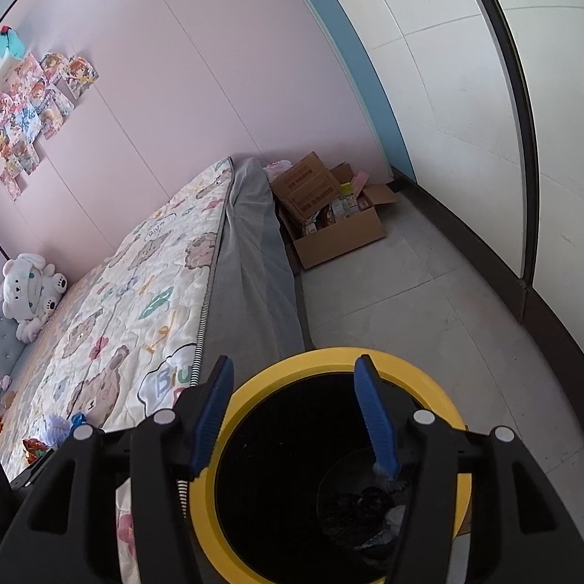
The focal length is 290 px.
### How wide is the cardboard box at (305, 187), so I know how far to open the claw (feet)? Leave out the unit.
0.9

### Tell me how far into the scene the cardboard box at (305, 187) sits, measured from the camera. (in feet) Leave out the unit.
4.3

